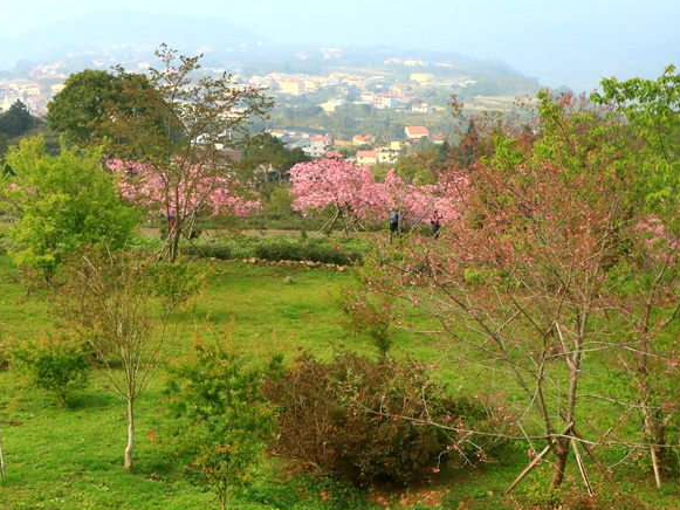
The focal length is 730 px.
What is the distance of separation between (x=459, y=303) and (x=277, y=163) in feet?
49.7

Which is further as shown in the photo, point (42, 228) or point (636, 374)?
point (42, 228)

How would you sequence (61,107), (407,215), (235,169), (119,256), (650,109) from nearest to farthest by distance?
(650,109) < (119,256) < (235,169) < (407,215) < (61,107)

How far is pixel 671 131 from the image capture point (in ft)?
33.8

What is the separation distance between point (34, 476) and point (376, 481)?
14.0ft

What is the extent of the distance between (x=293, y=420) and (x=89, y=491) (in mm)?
2641

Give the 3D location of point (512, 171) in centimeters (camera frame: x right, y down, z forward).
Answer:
(270, -133, 1174)

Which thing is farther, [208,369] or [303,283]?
[303,283]

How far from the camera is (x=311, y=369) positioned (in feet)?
33.8

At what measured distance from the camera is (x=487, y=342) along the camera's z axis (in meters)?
8.67

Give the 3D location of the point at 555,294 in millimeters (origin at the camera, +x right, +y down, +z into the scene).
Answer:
(2256, 402, 7950)

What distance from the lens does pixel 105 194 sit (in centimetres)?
1762

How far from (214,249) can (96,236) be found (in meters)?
7.24

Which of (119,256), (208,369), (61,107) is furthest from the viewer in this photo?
(61,107)

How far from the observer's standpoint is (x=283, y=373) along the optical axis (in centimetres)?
1025

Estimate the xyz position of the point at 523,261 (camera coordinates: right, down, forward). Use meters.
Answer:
(2.00, 0.06, 8.23)

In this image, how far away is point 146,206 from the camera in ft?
71.9

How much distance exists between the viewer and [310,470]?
31.3ft

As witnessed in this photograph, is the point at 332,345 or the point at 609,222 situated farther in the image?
the point at 332,345

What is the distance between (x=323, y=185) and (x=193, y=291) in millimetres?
14908

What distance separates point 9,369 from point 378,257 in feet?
25.3

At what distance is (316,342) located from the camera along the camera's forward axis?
1568 centimetres

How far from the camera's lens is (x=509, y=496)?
7.17 m
